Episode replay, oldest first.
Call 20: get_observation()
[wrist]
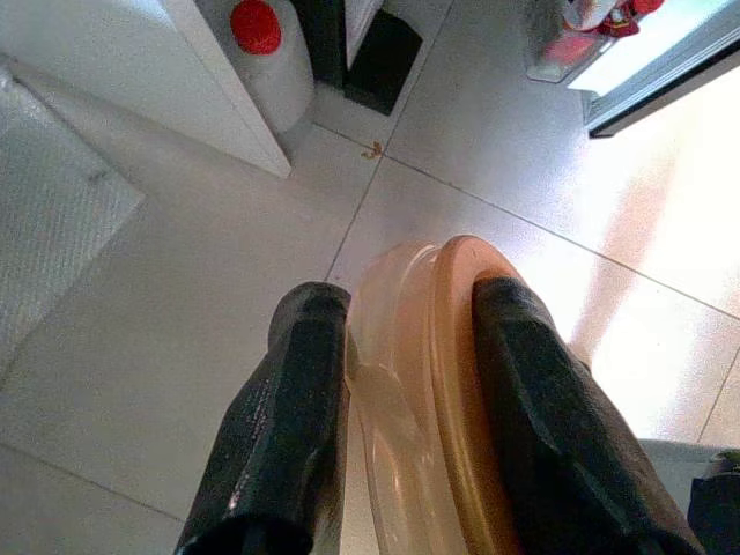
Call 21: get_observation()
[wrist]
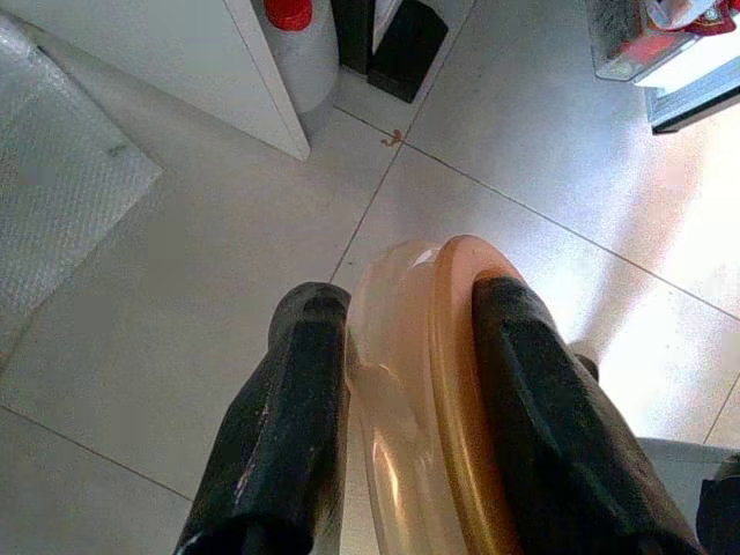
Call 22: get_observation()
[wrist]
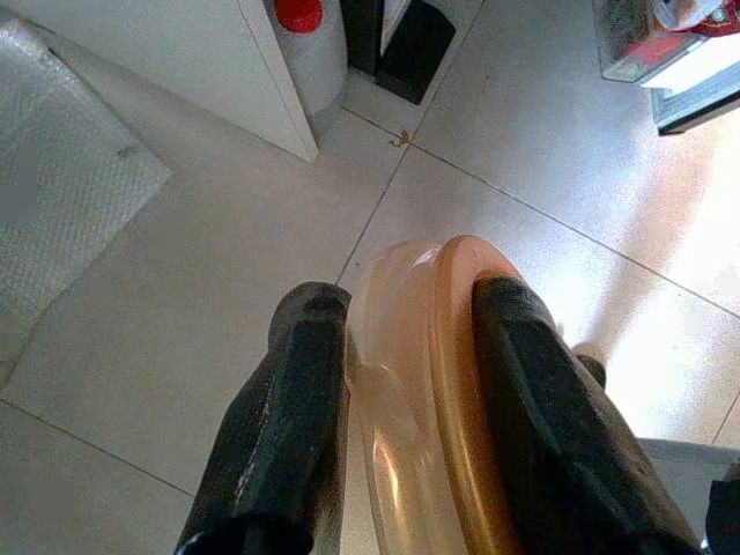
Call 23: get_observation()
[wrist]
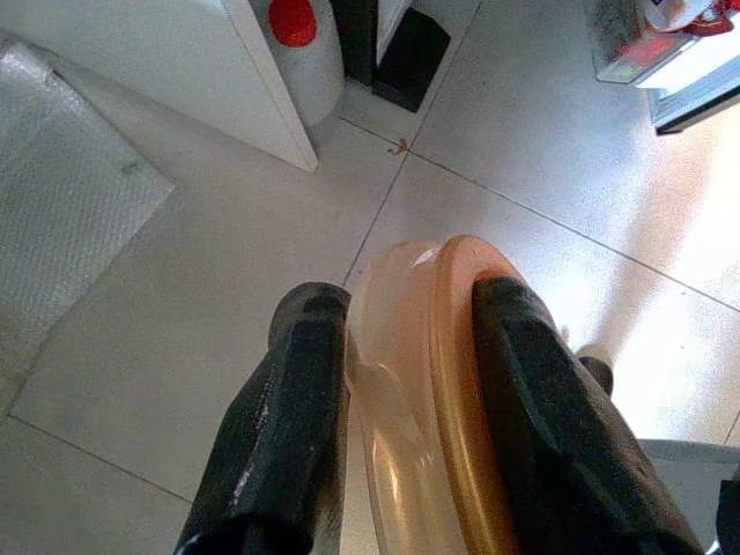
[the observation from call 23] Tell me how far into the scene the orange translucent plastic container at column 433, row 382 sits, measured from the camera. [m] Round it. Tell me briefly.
Roughly 0.07 metres from the viewpoint.

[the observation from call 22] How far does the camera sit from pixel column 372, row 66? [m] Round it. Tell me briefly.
Maybe 0.63 metres.

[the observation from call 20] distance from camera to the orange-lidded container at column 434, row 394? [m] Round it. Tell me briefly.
Approximately 0.07 metres.

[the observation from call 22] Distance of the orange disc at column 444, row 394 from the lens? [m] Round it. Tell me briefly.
Close to 0.06 metres.

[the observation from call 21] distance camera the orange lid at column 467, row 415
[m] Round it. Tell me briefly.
Roughly 0.06 metres from the viewpoint.

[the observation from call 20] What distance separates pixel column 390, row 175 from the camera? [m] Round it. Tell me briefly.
0.69 metres, roughly.

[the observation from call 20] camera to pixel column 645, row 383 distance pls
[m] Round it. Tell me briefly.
Looks like 0.70 metres.

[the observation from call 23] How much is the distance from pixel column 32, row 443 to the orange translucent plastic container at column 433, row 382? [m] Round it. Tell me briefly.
My estimate is 0.83 metres.

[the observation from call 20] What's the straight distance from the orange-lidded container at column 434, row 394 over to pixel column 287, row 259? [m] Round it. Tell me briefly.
approx 0.63 metres

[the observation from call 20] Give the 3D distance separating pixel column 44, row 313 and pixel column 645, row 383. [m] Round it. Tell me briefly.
Somewhere around 0.87 metres.

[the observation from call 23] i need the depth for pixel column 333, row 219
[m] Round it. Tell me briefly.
Somewhere near 0.70 metres.

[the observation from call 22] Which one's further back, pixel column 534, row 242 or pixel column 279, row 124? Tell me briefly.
Pixel column 534, row 242 is the farther one.

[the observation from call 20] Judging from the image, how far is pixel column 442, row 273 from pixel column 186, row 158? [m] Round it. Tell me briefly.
It comes to 0.68 metres.

